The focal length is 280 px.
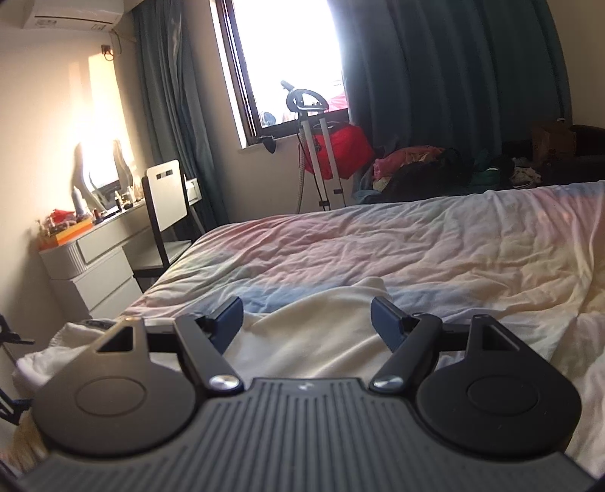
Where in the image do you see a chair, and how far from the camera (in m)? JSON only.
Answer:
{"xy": [166, 204], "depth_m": 1.440}

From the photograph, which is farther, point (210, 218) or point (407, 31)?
point (210, 218)

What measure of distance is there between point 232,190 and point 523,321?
2031 mm

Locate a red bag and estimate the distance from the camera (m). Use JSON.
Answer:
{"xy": [346, 148], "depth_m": 1.394}

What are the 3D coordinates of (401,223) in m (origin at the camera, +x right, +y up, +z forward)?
(0.221, 0.033, 0.638)

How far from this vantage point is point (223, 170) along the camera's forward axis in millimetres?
2018

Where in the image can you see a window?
(287, 56)

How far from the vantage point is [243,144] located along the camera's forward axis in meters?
1.945

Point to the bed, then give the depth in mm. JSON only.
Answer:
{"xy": [416, 242], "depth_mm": 550}

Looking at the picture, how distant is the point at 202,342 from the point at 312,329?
0.956 feet

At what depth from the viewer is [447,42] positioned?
1.248 m

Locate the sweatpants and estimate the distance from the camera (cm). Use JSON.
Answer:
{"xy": [313, 333], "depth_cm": 34.5}

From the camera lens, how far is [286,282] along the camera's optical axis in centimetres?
52.1

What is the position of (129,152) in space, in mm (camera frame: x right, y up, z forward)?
(-1318, 625, 1710)

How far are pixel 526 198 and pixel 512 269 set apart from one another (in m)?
0.315

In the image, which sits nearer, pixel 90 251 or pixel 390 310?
pixel 390 310

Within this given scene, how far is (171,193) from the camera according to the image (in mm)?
1491

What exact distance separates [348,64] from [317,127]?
522 millimetres

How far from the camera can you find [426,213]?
2.116 ft

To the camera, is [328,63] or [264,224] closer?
[264,224]

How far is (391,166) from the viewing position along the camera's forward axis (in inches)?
55.74

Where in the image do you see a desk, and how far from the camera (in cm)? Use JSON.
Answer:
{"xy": [98, 253], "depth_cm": 107.4}

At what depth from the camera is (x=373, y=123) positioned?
60.92 inches
